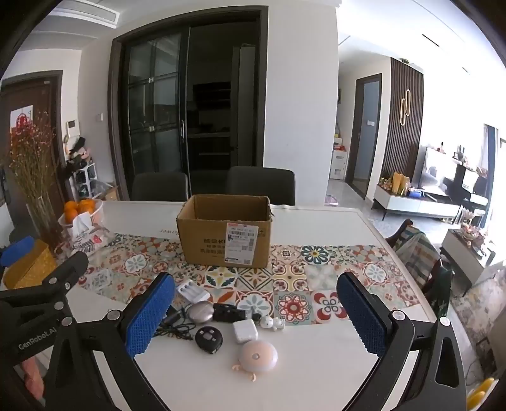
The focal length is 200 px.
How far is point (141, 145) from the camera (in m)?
1.679
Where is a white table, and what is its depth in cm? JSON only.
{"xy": [316, 373], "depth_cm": 27.0}
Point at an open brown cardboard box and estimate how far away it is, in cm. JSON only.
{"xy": [225, 234], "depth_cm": 47.3}
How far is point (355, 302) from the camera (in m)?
0.083
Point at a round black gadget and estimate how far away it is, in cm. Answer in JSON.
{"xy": [209, 339], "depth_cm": 31.4}
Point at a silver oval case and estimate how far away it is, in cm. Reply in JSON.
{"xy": [200, 312], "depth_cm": 36.8}
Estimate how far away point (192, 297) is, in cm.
42.5
